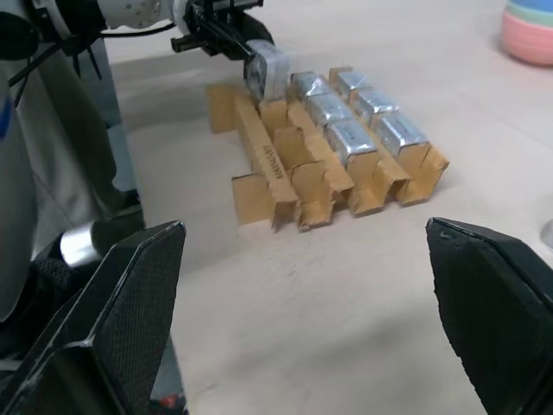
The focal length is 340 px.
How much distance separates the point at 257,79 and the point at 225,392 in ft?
0.82

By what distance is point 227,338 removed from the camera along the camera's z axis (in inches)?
8.21

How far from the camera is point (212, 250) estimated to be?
25.6 cm

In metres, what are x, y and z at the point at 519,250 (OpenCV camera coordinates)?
(0.052, 0.009, 0.071)

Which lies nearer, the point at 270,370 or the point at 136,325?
the point at 136,325

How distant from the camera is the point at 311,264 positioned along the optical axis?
244 mm

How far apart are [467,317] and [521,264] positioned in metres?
0.02

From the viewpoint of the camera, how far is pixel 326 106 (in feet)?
1.00

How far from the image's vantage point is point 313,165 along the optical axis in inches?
9.83

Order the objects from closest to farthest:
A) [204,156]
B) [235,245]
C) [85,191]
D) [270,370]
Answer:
[270,370], [235,245], [204,156], [85,191]

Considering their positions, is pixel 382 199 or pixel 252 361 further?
pixel 382 199

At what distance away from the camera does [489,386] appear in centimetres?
7.0

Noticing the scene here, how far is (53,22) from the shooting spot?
0.30 meters

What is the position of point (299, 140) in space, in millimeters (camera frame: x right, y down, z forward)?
(24, -56, 291)

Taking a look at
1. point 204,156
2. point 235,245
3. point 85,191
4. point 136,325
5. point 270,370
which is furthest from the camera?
point 85,191

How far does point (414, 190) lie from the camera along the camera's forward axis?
279mm

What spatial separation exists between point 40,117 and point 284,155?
2.098ft

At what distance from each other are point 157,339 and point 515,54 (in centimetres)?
54.8

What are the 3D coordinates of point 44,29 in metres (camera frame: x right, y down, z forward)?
(-0.205, -0.159, 0.305)

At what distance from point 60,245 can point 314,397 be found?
1.178 ft

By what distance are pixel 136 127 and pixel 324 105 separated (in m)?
0.20

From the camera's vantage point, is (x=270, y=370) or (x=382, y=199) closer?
(x=270, y=370)

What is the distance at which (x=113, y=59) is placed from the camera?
48.9 centimetres
